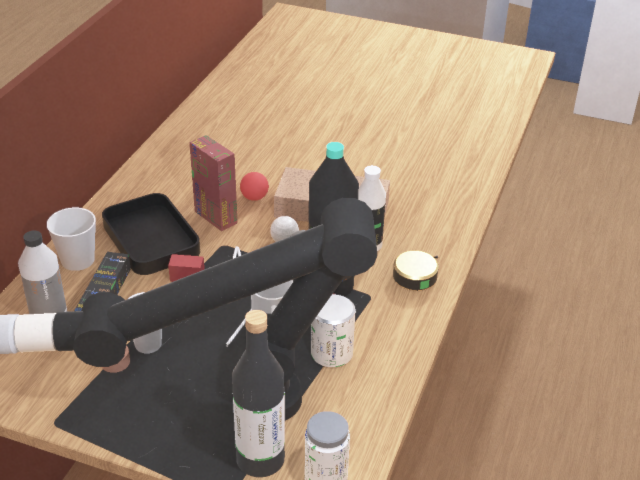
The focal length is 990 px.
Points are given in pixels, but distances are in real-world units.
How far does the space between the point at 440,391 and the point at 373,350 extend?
93.0cm

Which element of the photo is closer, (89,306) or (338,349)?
(89,306)

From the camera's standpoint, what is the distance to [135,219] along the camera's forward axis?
202.7cm

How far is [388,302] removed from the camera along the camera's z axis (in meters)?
1.85

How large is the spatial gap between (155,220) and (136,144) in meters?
0.38

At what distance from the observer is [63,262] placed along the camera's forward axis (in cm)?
189.5

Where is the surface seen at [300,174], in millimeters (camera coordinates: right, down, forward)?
(-41, -137, 2073)

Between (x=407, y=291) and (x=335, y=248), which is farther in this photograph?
(x=407, y=291)

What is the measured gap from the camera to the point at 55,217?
1.89 meters

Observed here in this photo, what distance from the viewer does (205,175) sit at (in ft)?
6.42

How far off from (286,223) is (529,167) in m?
1.73

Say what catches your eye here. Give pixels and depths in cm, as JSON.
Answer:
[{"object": "ball", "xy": [254, 186], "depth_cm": 204.9}, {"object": "box", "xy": [214, 182], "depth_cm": 194.2}]

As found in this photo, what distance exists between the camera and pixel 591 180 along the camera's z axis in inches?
134.07

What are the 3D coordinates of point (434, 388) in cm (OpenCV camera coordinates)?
(30.5, 39.5, 263.2)

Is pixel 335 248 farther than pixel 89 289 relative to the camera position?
No

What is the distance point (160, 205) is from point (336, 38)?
86.1cm

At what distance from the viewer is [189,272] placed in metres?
1.86

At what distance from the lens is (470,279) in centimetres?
298.4
